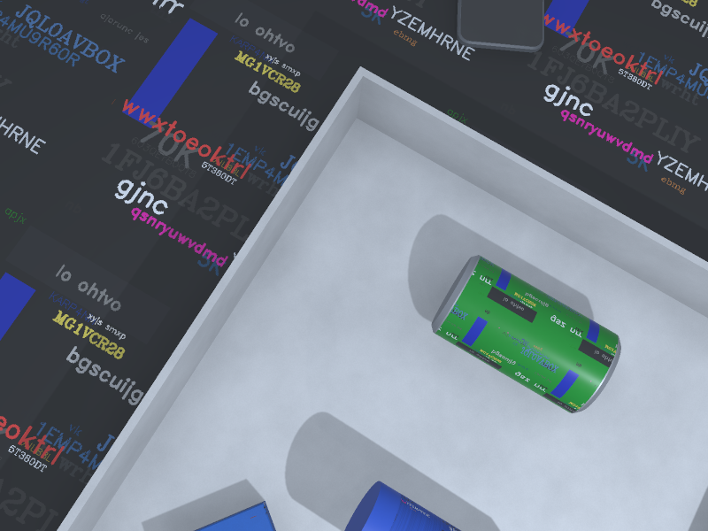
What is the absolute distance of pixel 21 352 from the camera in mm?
573

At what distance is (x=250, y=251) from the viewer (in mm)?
531

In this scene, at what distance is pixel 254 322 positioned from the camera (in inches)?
23.08

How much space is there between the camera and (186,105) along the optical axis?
2.061 feet

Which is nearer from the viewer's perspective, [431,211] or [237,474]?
[237,474]

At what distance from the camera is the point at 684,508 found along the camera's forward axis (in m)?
0.573

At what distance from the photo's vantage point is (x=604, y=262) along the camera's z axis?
2.018 ft

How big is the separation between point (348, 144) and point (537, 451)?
280 millimetres

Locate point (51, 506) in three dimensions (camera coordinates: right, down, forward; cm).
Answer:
(-21.4, 17.1, 54.9)

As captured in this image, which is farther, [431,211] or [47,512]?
[431,211]

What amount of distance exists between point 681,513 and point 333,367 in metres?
0.279

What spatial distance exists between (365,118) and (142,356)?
25.5 cm

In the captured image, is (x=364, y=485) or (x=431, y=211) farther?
(x=431, y=211)

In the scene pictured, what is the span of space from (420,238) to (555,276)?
11.0 centimetres

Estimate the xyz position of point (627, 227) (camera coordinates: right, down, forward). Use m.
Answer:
(0.194, -0.027, 0.549)

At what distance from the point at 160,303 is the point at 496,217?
0.891ft

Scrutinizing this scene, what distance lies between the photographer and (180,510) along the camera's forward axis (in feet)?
1.807

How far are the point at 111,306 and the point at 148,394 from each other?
0.113 meters

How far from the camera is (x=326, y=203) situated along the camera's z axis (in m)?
0.613

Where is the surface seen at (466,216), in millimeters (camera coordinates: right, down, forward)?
(90, -39, 617)

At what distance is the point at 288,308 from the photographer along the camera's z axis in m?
0.590
